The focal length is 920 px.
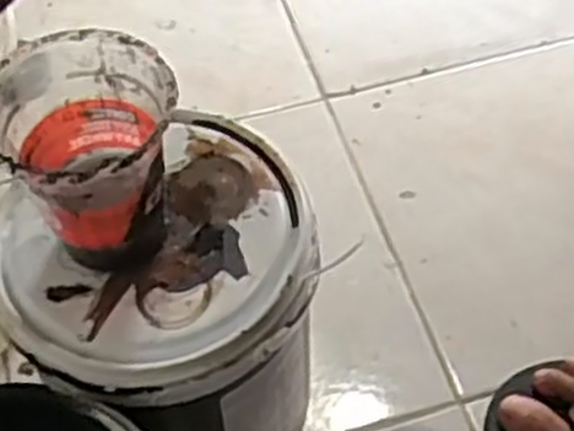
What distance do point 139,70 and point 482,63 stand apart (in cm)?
46.3

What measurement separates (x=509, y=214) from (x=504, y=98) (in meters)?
0.12

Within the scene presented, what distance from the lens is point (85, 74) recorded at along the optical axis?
46.4cm

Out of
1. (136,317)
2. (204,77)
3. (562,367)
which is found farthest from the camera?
(204,77)

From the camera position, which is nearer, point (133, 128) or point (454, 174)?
point (133, 128)

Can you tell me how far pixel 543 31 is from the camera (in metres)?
0.86

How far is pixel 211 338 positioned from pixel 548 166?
40.6 centimetres

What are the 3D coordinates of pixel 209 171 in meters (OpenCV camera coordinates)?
(-0.045, -0.025, 0.528)

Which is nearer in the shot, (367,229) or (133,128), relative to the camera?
(133,128)

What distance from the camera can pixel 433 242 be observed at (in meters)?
0.73

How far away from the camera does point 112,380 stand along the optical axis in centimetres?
46.4

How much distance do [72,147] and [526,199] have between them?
1.318ft

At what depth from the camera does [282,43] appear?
2.767ft

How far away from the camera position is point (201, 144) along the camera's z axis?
0.54m

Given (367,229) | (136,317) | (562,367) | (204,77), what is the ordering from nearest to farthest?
(136,317) → (562,367) → (367,229) → (204,77)

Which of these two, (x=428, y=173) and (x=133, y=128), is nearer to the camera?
(x=133, y=128)

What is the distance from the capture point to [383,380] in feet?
2.16

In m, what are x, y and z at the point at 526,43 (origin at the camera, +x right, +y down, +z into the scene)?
(0.224, -0.161, 0.851)

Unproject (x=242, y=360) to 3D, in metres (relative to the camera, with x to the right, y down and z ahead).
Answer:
(-0.023, 0.073, 0.474)

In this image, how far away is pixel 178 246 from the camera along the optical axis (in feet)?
1.64

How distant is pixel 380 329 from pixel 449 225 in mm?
111

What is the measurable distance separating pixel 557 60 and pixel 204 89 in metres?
0.32

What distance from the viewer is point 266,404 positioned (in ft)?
2.13
